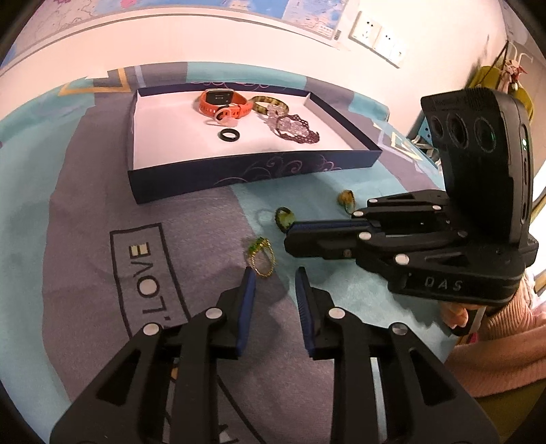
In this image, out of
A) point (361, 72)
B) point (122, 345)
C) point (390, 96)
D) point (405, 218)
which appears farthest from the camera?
point (390, 96)

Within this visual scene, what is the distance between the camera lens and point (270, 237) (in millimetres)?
153

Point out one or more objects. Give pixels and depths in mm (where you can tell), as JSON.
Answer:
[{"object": "orange watch", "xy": [224, 102]}, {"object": "navy tray", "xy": [239, 174], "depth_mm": 167}, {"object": "white wall", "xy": [205, 44]}, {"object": "bangle", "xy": [270, 102]}, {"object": "black ring", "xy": [228, 134]}, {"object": "purple bracelet", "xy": [299, 132]}]

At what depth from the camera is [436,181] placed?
1.206 ft

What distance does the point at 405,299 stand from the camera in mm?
152

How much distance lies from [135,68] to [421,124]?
1.045 m

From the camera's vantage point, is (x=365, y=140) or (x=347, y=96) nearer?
(x=365, y=140)

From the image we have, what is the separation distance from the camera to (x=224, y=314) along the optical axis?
0.076m

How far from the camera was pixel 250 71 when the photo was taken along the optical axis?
12.68 inches

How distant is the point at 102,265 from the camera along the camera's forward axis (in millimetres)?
98

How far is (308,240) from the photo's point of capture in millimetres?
125

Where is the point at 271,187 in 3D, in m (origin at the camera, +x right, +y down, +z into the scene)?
(-0.002, -0.030, 0.186)

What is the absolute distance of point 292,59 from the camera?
1.132 feet

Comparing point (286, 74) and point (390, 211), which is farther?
point (286, 74)

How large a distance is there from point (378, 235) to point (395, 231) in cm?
4.2

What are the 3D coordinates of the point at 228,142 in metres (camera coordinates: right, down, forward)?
(-0.048, -0.083, 0.208)

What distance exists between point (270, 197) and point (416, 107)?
88.6cm

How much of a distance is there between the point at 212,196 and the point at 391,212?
135 millimetres
